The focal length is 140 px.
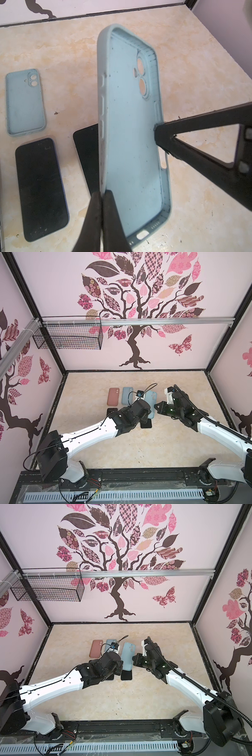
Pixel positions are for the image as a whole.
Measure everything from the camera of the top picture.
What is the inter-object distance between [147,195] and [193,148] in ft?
0.178

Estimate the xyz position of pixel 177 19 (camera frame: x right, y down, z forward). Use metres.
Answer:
(0.178, -0.357, 0.530)

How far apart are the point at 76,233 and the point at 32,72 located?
1.084ft

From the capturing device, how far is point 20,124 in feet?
0.841

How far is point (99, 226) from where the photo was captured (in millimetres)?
66

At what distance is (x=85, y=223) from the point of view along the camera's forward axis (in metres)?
0.067

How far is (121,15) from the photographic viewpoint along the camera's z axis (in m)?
0.467

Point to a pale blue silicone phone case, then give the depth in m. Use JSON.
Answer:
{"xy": [132, 130], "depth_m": 0.118}

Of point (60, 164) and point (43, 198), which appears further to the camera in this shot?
point (60, 164)

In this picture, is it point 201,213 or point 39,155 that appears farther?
point 201,213

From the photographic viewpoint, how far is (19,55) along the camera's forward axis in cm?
31.1

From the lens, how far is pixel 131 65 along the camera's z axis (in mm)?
116

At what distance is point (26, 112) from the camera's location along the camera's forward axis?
0.267 meters

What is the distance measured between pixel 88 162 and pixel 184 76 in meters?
0.346

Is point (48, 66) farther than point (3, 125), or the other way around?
point (48, 66)

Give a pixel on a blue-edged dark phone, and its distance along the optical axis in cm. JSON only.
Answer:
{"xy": [42, 188], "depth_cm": 22.5}

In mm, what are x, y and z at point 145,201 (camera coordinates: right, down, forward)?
(15, 61, 128)

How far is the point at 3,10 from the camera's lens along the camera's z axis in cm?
33.0

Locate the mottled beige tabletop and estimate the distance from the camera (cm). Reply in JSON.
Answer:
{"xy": [202, 87], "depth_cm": 42.7}

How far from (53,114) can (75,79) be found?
10.3cm
